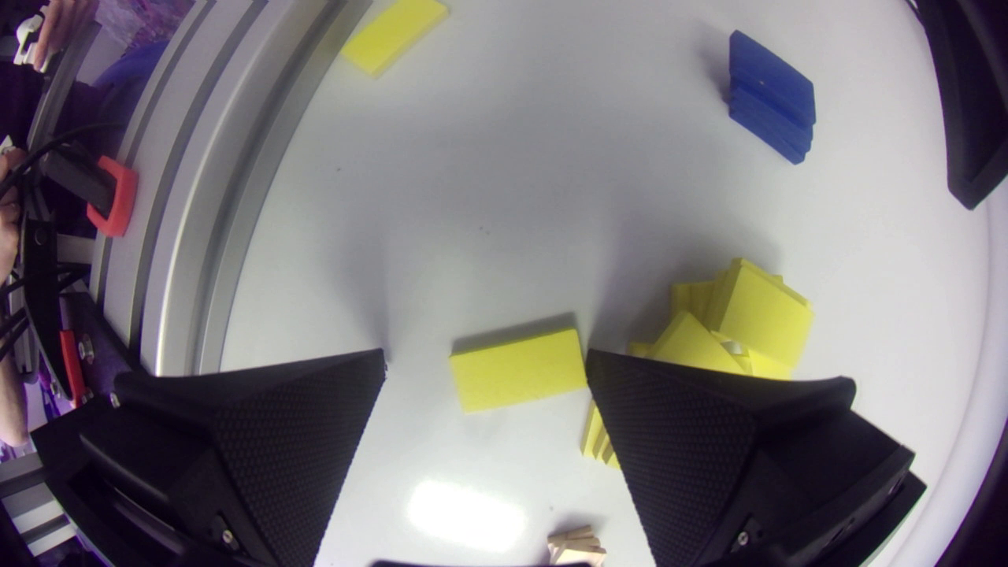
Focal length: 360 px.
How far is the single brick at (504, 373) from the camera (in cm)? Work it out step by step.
Actual span ≈ 4.2 cm
Edge pixels: (454, 385), (582, 357)
Apparent span = √((582 - 454)² + (385 - 357)²) = 131 px
Distance = focal length × actual span / apparent span = 360 × 4.2 / 131 = 11.5 cm
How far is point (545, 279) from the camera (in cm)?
11.7
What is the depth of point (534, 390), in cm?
11.2
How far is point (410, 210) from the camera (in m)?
0.119
